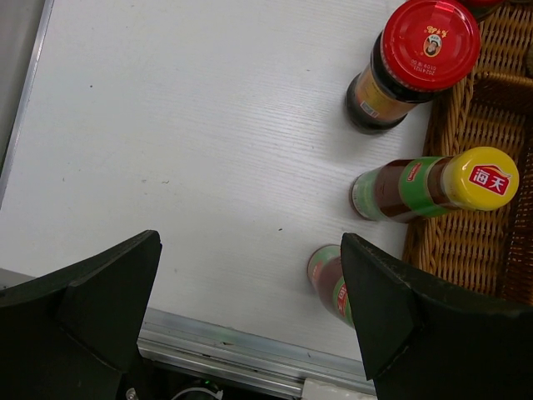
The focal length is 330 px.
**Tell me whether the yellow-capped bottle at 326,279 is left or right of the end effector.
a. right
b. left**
a. right

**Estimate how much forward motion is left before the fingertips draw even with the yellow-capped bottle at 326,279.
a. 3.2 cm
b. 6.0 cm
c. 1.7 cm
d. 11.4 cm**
a. 3.2 cm

